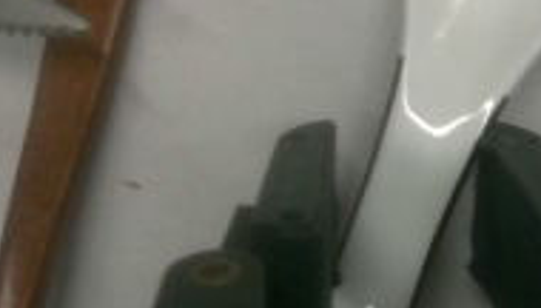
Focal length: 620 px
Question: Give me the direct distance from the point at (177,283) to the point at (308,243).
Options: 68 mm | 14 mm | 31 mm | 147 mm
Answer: 14 mm

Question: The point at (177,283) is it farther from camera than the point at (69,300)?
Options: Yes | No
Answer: No

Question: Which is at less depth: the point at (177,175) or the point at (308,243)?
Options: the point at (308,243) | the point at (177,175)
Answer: the point at (308,243)

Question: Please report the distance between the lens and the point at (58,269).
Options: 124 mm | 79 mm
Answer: 124 mm

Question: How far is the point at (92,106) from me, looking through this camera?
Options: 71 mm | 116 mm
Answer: 116 mm

